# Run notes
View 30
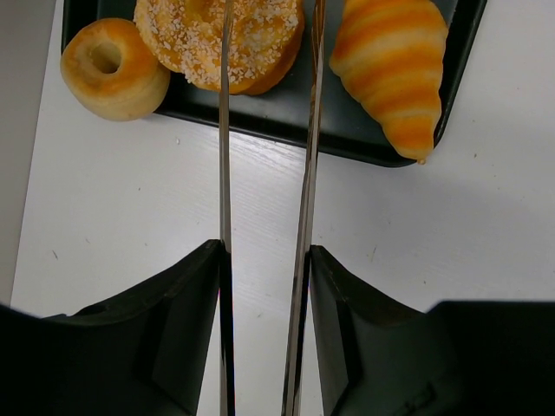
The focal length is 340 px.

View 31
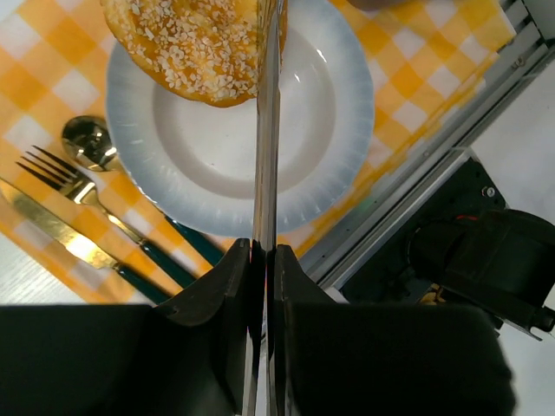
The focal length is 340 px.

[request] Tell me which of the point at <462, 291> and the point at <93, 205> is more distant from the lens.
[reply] the point at <93, 205>
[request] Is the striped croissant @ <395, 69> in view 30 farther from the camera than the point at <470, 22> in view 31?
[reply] no
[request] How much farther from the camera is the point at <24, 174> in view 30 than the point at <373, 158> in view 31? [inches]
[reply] 2.1 inches
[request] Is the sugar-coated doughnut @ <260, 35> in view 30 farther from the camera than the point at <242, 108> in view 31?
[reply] no
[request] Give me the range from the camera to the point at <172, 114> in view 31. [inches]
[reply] ~10.7 inches
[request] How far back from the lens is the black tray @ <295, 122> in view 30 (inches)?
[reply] ~12.0 inches
